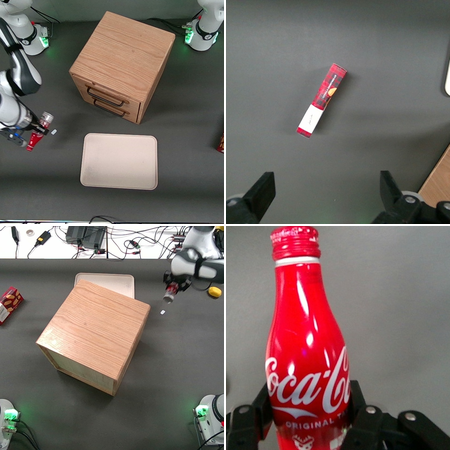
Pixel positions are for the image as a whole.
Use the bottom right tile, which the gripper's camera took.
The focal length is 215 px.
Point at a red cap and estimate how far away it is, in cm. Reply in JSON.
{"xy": [295, 241], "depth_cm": 10.9}
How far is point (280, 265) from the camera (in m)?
0.113
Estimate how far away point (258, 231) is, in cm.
30.1
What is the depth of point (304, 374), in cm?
10.5
